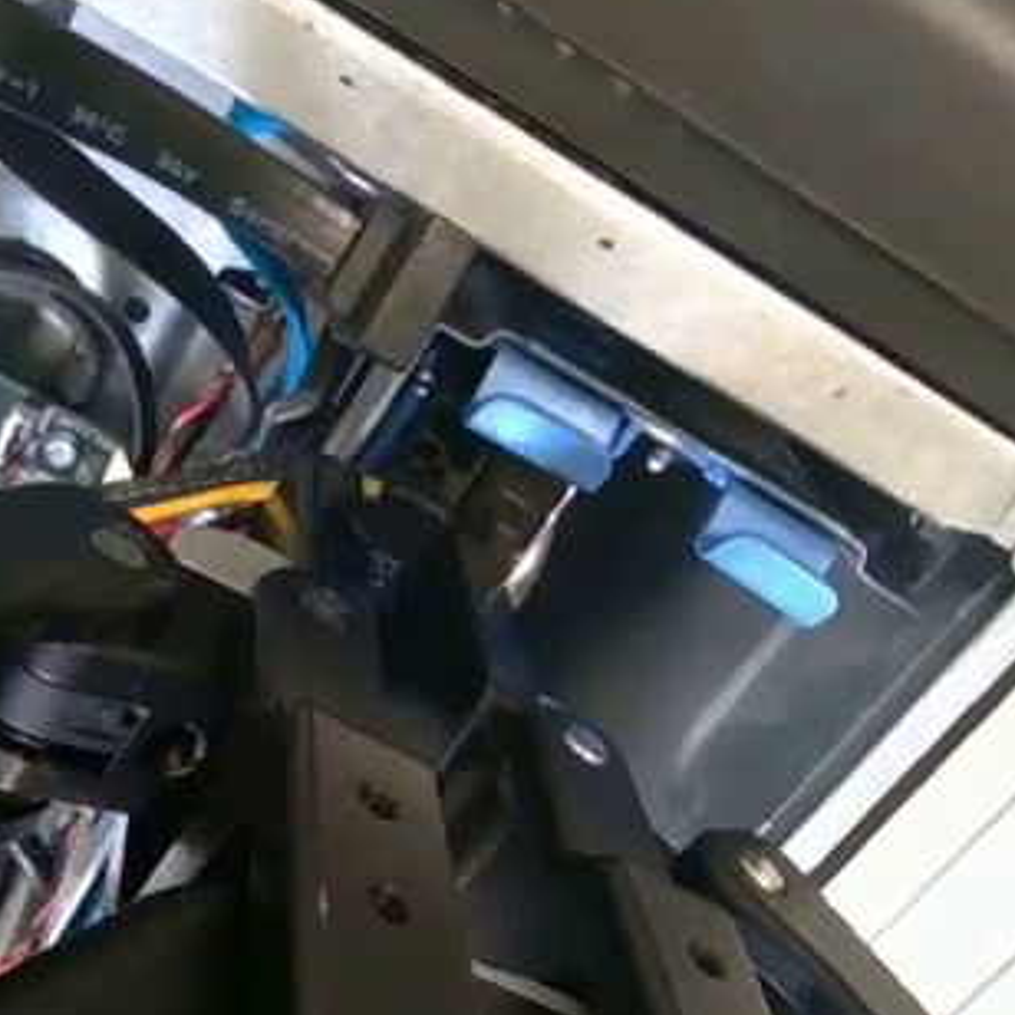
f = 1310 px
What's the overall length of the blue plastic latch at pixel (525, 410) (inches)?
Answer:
0.6 inches
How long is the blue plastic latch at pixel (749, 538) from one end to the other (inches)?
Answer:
0.7 inches
